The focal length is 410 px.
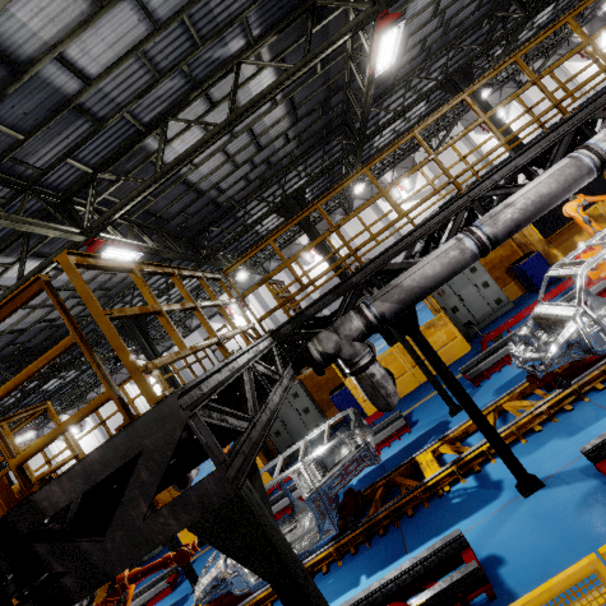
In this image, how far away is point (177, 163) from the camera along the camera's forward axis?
798 cm

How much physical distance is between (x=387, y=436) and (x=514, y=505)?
16.0ft

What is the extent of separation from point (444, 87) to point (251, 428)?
15.5 meters

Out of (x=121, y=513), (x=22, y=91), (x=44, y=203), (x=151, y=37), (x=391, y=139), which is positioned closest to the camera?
(x=121, y=513)

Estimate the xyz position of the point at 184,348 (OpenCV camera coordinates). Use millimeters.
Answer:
(-1121, 413, 3835)

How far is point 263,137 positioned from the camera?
1197 centimetres

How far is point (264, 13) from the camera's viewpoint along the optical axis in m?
7.28

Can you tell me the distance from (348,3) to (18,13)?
587cm

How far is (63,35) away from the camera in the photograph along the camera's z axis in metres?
5.16

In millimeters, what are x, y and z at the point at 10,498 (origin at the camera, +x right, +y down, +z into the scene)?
(-2271, 1495, 3209)

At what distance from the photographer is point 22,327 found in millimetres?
13142

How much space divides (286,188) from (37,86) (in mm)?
13018

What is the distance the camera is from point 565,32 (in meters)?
21.4

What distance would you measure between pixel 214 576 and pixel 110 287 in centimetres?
1050

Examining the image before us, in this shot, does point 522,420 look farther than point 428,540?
Yes

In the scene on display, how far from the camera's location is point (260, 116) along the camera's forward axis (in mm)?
10653

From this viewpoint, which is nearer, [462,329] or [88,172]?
[88,172]

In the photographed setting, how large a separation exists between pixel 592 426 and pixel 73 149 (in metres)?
10.1

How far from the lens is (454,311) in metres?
15.2

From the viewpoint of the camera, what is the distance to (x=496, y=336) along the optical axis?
12.0 m

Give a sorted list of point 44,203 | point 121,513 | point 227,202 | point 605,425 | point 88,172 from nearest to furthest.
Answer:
point 121,513 → point 605,425 → point 44,203 → point 88,172 → point 227,202

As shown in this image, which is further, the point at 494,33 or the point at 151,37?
the point at 494,33

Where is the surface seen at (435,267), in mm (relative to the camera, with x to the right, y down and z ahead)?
(1945, -561, 6126)
